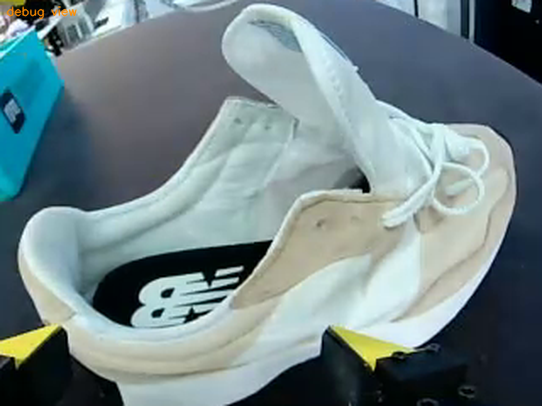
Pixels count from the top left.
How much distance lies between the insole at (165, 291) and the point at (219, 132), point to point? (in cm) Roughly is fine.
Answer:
8
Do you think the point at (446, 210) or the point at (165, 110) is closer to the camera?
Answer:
point at (446, 210)
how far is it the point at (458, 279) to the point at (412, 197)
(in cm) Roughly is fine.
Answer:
7
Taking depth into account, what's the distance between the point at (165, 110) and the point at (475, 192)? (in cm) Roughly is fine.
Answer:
36
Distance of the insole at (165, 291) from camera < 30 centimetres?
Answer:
yes
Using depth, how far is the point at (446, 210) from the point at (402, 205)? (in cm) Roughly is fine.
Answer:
4
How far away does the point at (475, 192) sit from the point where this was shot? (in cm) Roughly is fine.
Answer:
15
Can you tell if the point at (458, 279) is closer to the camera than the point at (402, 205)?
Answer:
no
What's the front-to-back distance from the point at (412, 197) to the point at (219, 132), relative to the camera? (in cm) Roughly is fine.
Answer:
4
